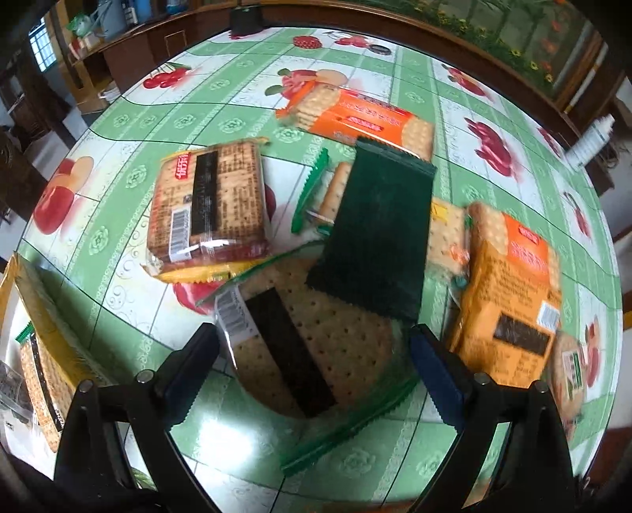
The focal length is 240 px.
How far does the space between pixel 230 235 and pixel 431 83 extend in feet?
1.02

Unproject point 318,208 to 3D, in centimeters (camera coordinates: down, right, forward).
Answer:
(-2.8, 0.3, 12.7)

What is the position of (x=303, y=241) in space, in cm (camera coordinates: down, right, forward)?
(-1.0, -0.5, 13.1)

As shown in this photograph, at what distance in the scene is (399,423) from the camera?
10.0cm

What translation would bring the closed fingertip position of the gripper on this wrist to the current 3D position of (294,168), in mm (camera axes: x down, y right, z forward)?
(-95, -12, 19)

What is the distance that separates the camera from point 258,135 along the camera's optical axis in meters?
0.16

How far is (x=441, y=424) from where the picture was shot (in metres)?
0.10

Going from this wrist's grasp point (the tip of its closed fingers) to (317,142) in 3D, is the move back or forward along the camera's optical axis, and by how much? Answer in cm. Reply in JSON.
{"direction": "forward", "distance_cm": 3.0}

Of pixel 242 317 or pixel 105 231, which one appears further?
pixel 105 231

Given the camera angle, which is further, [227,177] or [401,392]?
[227,177]

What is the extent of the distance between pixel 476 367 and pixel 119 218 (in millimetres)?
235

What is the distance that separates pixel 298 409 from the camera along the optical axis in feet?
0.29

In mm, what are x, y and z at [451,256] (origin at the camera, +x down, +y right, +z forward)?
(-2, 72, 113)

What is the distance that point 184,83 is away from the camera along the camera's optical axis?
19.4 centimetres

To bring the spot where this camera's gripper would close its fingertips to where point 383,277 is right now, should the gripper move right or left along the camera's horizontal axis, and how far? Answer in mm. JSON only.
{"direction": "right", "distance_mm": 30}

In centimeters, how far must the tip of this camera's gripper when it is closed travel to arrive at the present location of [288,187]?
8.2

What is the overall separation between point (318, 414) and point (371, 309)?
5.0cm

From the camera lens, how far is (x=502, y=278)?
9.1cm

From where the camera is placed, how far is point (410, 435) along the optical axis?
97mm

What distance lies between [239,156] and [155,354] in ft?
0.40

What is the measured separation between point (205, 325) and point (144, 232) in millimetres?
80

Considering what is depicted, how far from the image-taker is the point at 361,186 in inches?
4.50

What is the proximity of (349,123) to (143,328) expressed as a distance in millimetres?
179

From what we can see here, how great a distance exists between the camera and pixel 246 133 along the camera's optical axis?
0.16 meters
